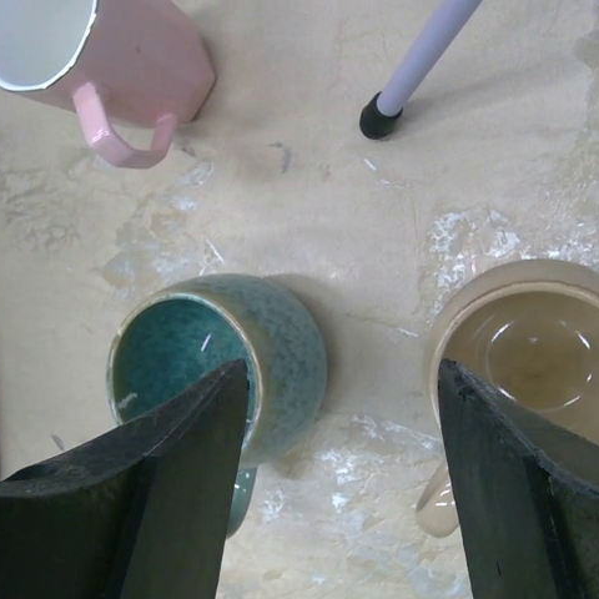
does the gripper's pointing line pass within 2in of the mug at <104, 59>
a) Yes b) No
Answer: b)
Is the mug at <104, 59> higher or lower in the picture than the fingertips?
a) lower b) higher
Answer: b)
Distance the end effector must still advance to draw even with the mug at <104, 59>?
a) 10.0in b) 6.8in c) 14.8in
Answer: b)
